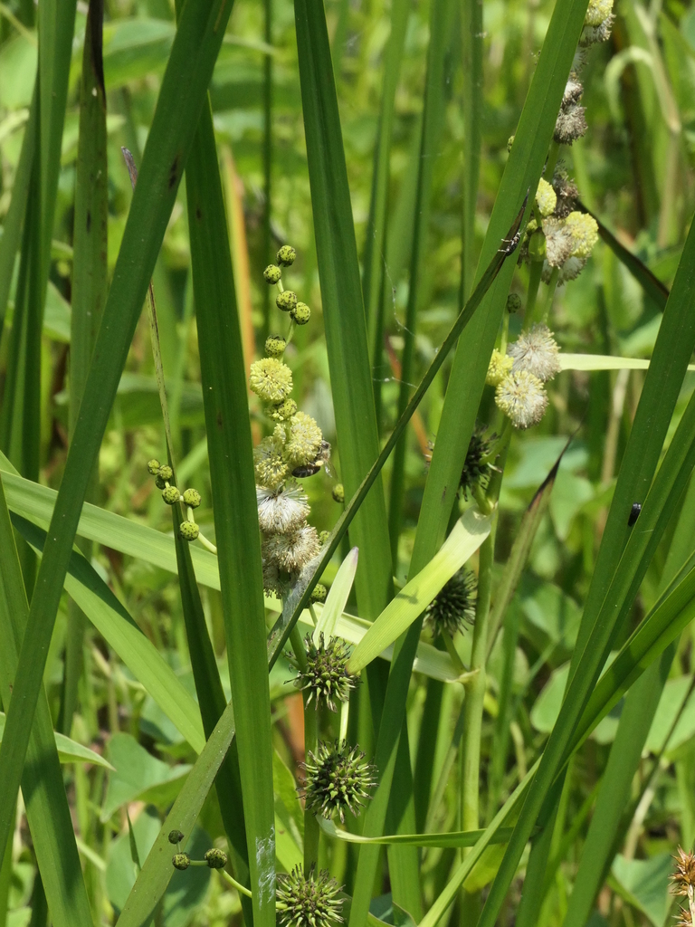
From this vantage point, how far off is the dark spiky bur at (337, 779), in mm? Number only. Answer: 345
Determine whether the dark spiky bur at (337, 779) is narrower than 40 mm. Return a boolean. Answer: True
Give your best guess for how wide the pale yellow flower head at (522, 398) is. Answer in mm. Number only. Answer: 14
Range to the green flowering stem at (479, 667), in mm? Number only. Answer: 390
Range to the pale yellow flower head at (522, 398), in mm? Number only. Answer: 371
